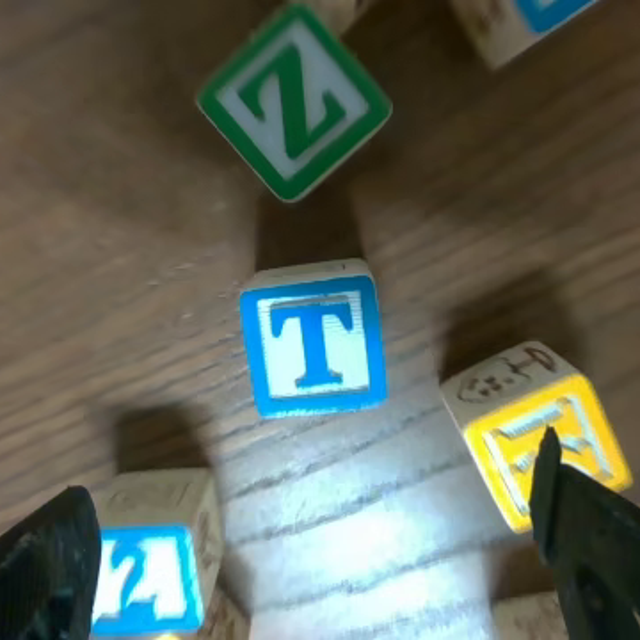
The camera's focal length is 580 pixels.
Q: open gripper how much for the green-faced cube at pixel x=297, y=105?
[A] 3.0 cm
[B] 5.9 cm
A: [A]
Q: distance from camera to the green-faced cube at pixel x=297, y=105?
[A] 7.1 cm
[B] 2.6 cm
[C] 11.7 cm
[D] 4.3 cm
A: [C]
